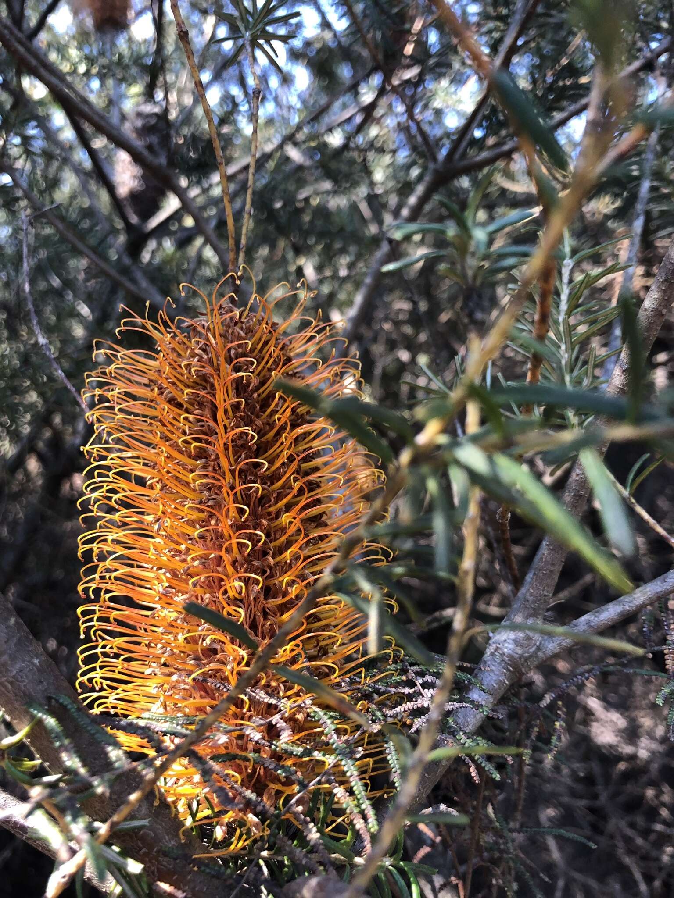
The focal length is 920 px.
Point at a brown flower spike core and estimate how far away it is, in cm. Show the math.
Location: (223, 543)
Endpoints: (218, 287), (227, 849)
Size in the image = √((227 − 218)² + (849 − 287)²) = 562 px
True size ≈ 19.0 cm
Distance = focal length × true size ÷ size in the image = 920 × 19.0 ÷ 562 = 31.1 cm
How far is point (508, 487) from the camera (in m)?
0.167
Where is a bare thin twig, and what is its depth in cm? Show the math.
Location: (252, 149)
Endpoints: (240, 269), (249, 38)
Size in the image = √((249 − 240)² + (269 − 38)²) = 231 px
True size ≈ 8.3 cm
Distance = focal length × true size ÷ size in the image = 920 × 8.3 ÷ 231 = 33.1 cm
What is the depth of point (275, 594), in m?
0.304
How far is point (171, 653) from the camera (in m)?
0.301
